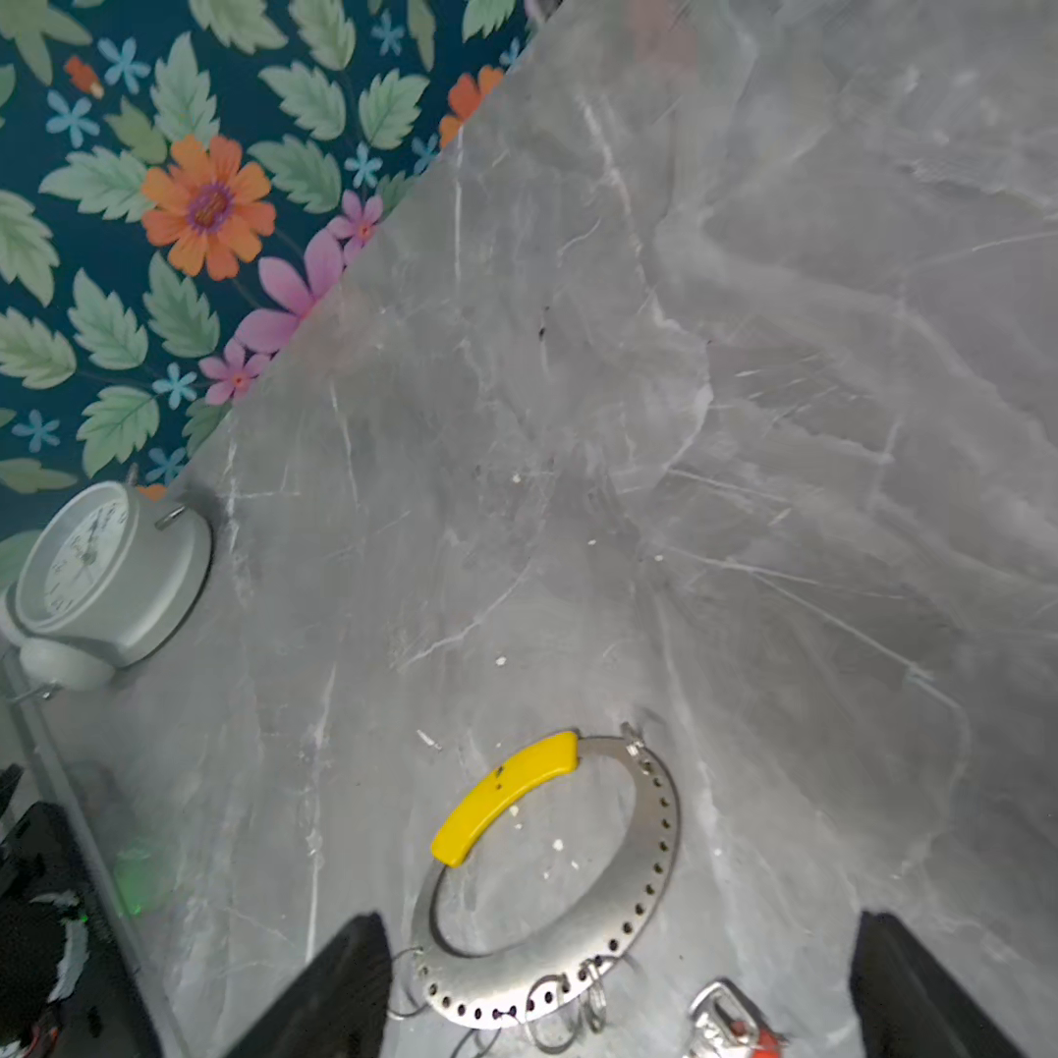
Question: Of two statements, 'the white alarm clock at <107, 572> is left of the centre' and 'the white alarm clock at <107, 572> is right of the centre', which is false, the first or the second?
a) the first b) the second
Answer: b)

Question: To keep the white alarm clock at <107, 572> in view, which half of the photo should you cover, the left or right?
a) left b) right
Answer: b)

